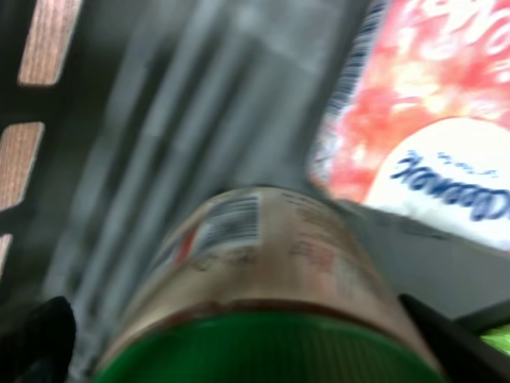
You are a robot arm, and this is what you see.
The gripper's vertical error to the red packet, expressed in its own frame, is 4.8 cm up.
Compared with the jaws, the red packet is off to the right.
